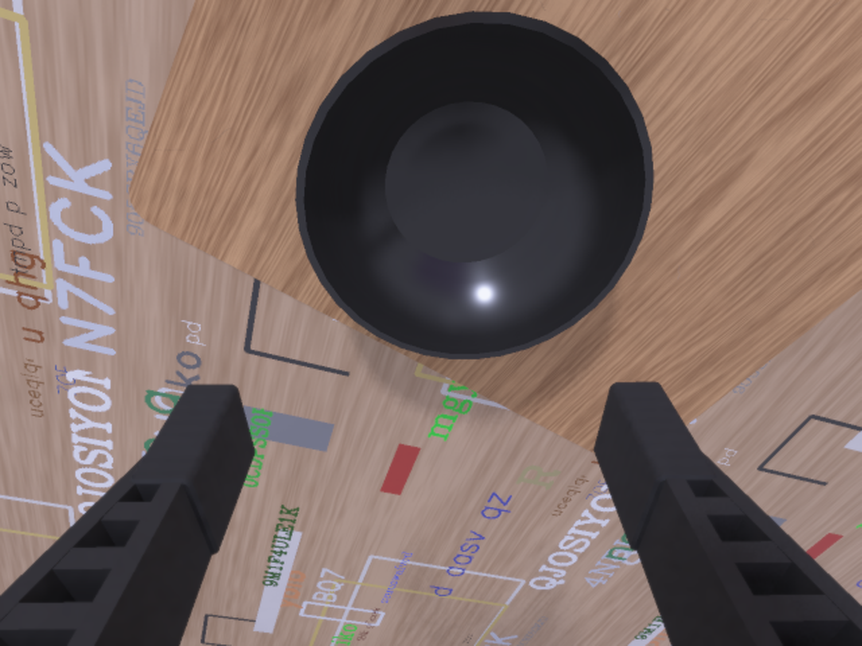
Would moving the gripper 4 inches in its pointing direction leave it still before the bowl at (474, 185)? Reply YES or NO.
YES.
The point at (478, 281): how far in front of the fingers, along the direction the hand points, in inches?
5.1
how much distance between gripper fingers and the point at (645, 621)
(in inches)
17.5
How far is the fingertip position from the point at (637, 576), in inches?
14.8
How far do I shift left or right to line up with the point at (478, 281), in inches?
right: 1.0
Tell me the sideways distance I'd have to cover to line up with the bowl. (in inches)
right: 0.8
